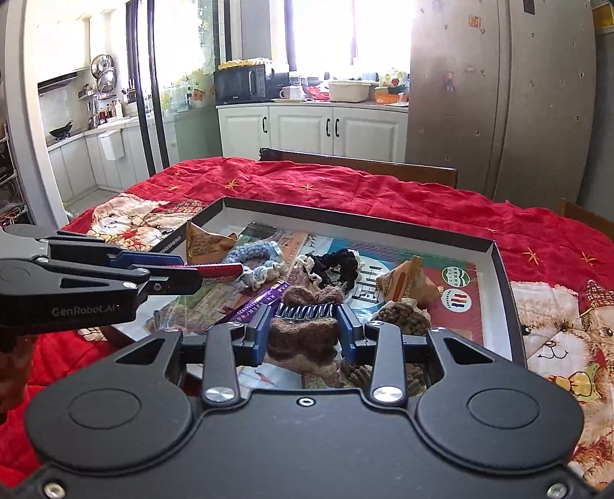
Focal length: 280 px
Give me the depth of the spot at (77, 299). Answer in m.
0.093 m
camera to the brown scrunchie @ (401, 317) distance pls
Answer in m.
0.187 m
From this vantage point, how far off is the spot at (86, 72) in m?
2.405 m
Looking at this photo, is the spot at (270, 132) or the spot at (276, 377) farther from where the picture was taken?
the spot at (270, 132)
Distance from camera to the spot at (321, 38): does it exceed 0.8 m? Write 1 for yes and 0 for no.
1
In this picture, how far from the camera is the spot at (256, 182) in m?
0.470 m
